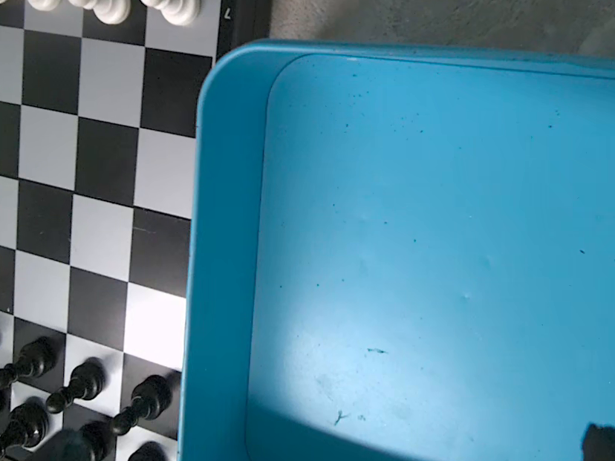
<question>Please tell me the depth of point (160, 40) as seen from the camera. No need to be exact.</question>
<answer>20cm</answer>
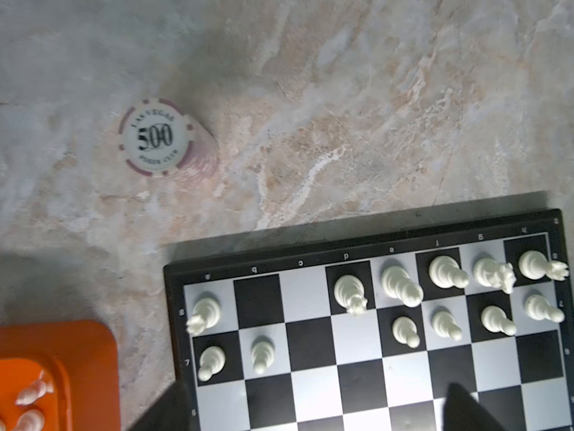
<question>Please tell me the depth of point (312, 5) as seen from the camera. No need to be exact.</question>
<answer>25cm</answer>
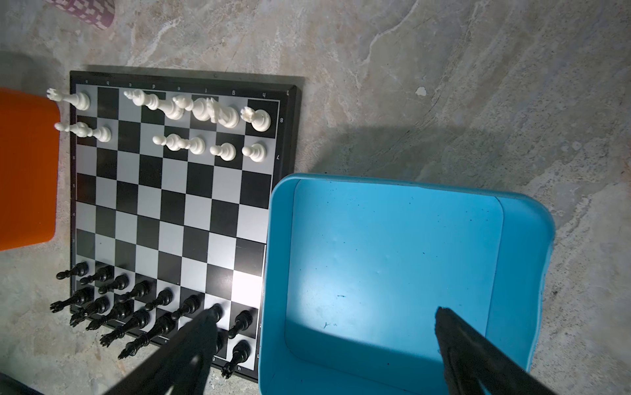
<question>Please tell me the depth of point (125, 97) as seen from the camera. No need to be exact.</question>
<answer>24cm</answer>
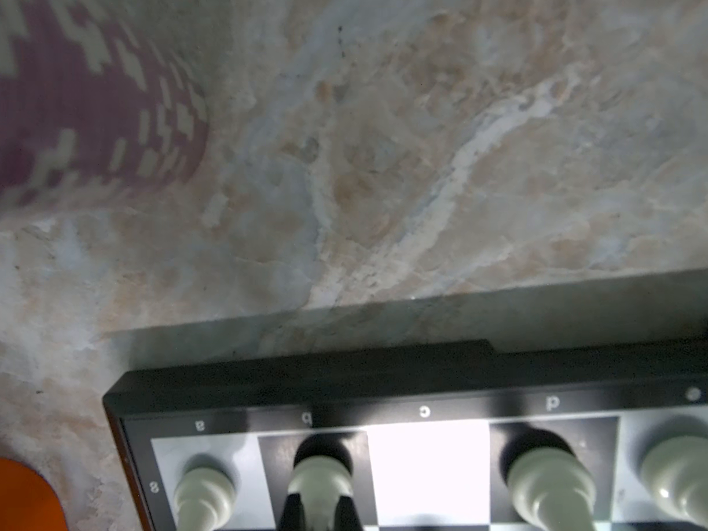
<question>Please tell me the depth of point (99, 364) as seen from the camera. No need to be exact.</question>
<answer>12cm</answer>
